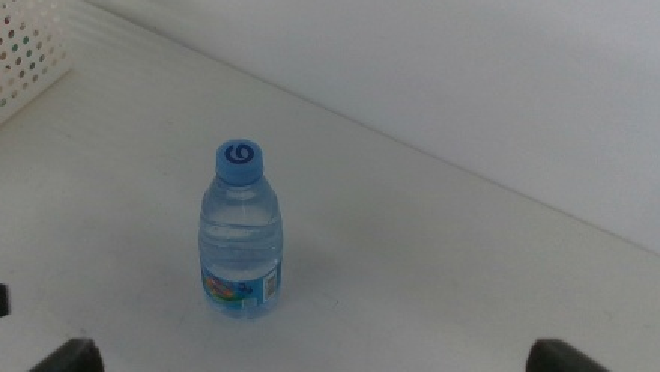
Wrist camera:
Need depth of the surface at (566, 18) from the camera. 0.554 m
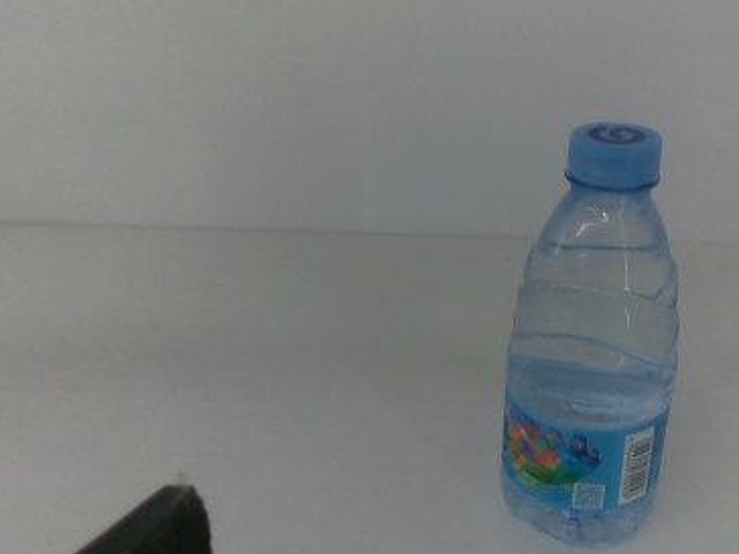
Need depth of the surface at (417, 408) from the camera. 0.464 m
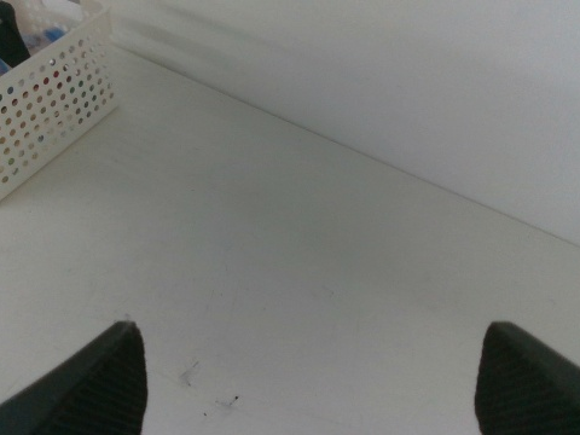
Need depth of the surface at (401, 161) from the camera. 0.710 m
